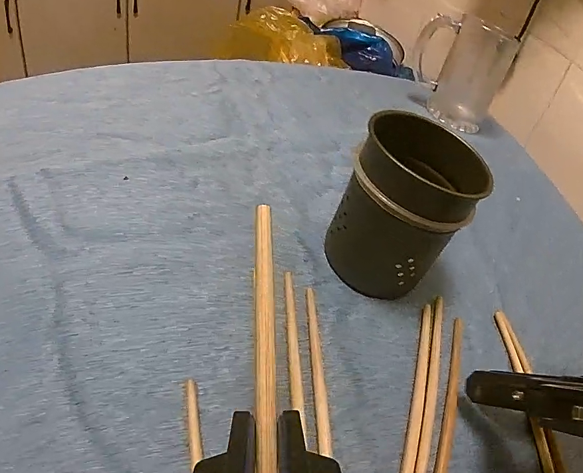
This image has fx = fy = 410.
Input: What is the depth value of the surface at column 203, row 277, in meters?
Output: The depth is 0.248m.
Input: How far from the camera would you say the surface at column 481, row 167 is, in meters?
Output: Depth: 0.230m.
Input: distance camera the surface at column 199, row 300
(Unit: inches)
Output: 9.3in or so.
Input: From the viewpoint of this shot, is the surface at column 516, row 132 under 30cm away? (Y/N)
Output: N.
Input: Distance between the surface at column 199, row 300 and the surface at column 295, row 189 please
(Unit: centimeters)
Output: approx 13.2cm
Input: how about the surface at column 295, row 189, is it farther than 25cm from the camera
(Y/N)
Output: Y.
